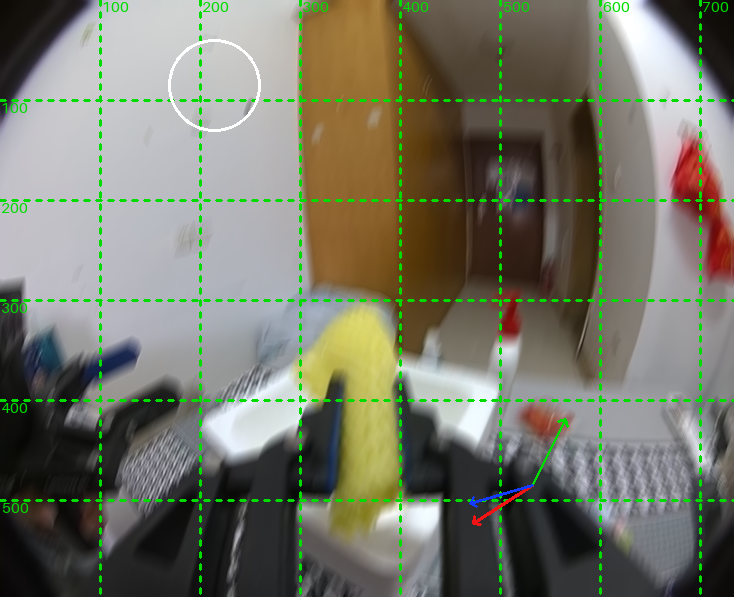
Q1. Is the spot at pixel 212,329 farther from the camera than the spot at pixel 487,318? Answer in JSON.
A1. {"value": false}

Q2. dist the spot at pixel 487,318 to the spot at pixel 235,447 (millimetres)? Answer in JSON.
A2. {"value_mm": 2696}

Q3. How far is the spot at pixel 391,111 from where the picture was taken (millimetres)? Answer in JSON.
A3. {"value_mm": 1139}

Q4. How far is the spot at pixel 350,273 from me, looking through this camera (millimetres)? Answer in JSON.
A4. {"value_mm": 1590}

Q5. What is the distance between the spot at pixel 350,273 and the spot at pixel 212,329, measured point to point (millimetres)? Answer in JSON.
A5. {"value_mm": 814}

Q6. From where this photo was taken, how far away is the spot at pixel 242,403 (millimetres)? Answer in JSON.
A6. {"value_mm": 207}

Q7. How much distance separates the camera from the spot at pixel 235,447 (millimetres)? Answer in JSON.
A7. {"value_mm": 159}

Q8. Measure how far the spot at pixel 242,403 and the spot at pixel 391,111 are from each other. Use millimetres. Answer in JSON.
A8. {"value_mm": 1441}

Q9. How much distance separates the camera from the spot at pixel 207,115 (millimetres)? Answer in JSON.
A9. {"value_mm": 870}

